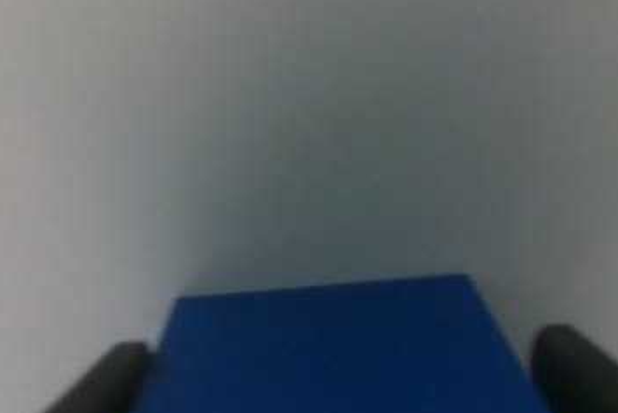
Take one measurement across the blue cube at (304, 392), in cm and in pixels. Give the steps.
Real size: about 5.2 cm
Edges: (143, 392), (535, 392)
Size in the image = 535 - 143 = 392 px
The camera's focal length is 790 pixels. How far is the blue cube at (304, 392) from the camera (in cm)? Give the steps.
Distance = focal length * real size / size in the image = 790 * 5.2 / 392 = 10.5 cm
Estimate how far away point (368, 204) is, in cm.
13.0
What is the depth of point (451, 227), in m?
0.132
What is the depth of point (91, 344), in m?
0.133
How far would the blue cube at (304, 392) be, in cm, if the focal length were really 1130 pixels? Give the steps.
Distance = focal length * real size / size in the image = 1130 * 5.2 / 392 = 15.0 cm
